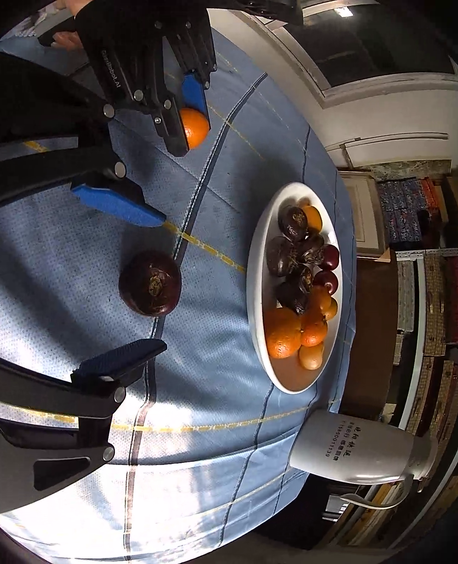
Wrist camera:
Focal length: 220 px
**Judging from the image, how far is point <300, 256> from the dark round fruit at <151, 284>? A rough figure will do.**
7 inches

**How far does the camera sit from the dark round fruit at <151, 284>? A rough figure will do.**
5 inches

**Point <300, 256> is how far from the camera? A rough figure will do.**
9 inches

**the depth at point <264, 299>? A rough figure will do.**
8 inches

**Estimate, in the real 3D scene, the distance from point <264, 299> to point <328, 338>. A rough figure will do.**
7 inches

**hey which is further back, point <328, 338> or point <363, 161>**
Point <363, 161>

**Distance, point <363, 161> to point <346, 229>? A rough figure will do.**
43 inches

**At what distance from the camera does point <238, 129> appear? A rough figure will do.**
8 inches

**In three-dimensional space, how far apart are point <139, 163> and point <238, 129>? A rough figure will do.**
6 inches

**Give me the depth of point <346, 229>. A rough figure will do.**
20 inches

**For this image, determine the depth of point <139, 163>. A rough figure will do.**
5 inches

